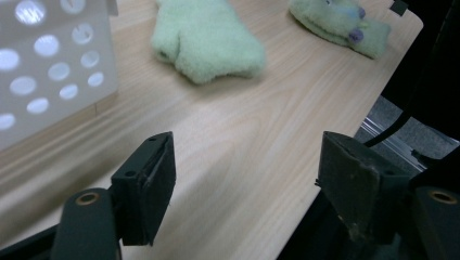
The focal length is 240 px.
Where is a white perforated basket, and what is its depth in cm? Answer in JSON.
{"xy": [58, 69], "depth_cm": 10.7}
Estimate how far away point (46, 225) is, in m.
0.108
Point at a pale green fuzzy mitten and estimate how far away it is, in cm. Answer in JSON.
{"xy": [203, 40], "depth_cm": 16.6}
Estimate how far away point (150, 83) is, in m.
0.165
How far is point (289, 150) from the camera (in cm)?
16.5
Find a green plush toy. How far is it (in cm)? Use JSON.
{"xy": [332, 18], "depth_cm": 23.8}
